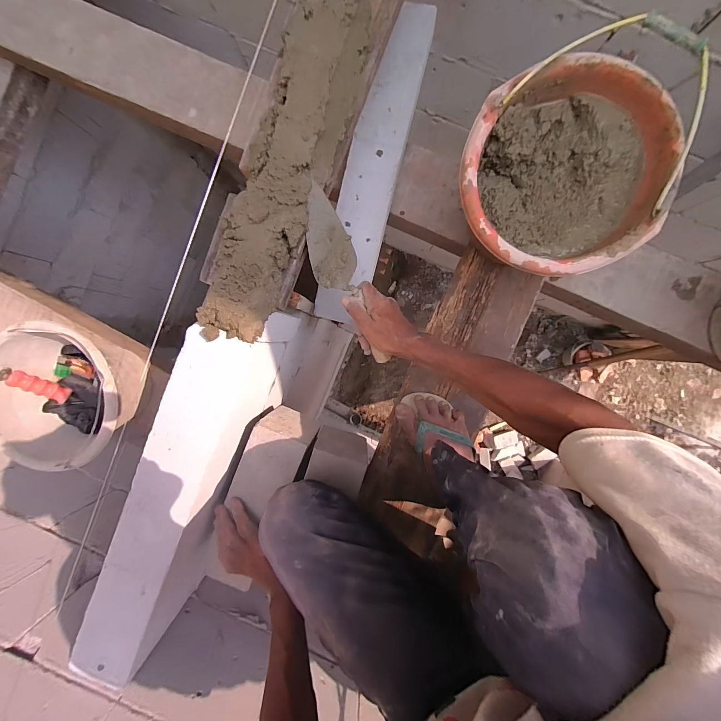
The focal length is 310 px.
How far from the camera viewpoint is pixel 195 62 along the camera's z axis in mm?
638

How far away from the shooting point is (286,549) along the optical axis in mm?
399

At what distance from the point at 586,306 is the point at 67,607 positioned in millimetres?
1169

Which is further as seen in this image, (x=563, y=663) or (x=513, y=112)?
(x=513, y=112)

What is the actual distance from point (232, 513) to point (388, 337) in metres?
0.388

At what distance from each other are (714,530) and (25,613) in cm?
90.2

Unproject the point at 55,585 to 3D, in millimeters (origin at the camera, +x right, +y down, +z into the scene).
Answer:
(-565, 417, 574)

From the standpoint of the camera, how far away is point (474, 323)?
24.54 inches

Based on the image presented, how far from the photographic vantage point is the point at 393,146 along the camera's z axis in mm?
580

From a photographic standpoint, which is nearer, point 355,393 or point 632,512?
point 632,512

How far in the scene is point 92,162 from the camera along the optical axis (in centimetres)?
142.7

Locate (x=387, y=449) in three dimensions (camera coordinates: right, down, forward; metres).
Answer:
(0.057, 0.186, 0.651)

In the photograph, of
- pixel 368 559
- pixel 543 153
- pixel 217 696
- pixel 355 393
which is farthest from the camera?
pixel 355 393

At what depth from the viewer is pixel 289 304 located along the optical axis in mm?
507

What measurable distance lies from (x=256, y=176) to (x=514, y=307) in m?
0.514

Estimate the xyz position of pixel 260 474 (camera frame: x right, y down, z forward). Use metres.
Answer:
(-0.172, 0.196, 0.532)

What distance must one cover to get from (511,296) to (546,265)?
18.8 centimetres

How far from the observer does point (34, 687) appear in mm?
450

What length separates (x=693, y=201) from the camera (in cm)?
86.7

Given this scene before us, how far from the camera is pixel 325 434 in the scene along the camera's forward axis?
62.7cm

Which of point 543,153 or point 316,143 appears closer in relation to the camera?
point 316,143

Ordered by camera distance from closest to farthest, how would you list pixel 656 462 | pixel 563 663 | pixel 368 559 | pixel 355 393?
pixel 563 663 → pixel 656 462 → pixel 368 559 → pixel 355 393

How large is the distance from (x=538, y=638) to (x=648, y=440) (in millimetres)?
196
